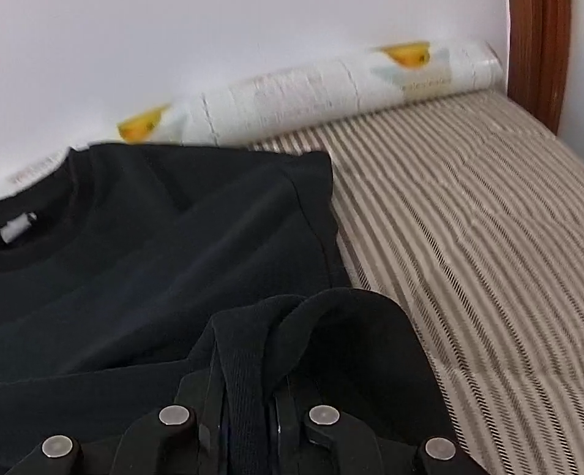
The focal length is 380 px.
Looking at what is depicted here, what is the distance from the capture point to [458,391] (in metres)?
0.142

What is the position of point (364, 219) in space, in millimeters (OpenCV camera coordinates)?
(43, -10, 221)

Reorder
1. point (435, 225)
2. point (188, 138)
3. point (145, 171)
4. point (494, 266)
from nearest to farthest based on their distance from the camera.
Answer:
1. point (494, 266)
2. point (435, 225)
3. point (145, 171)
4. point (188, 138)

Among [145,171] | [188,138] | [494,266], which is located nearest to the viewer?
[494,266]

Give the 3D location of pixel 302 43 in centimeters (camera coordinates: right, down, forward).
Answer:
(1.3, -17.1, 30.4)

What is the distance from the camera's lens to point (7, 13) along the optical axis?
0.214 m

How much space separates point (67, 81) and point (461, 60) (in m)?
0.349

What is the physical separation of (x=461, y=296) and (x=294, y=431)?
130 millimetres

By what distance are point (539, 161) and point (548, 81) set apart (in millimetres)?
180

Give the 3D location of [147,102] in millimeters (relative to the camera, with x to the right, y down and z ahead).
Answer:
(-127, -122, 306)

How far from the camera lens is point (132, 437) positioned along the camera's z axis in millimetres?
64

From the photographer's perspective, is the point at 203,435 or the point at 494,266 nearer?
the point at 203,435

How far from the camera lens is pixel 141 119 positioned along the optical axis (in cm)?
28.7

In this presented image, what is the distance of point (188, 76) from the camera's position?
0.302 metres

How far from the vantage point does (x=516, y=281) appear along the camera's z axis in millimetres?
172

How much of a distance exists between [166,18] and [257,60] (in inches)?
3.47

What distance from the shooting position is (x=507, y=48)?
0.335 meters

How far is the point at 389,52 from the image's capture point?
29.2 centimetres

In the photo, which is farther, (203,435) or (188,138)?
(188,138)

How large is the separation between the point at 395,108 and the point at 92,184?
0.250 meters

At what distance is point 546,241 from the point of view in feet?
0.601

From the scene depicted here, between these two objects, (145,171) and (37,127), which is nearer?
(145,171)

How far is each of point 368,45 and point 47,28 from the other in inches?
11.34
